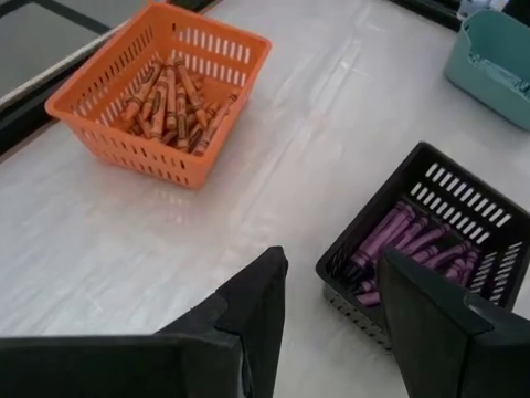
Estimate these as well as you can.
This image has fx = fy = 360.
With the gripper fixed, is moving the orange basket near (222, 51) to the right what it would take to align them? (Y/N) Answer: Y.
The black basket near (431, 181) is the target. Which way does the orange basket near (222, 51) have to move in the image to reach it, right or left? Answer: right
For the black basket near (431, 181) to reach the orange basket near (222, 51), which vertical direction in the image does it need to move? Answer: up
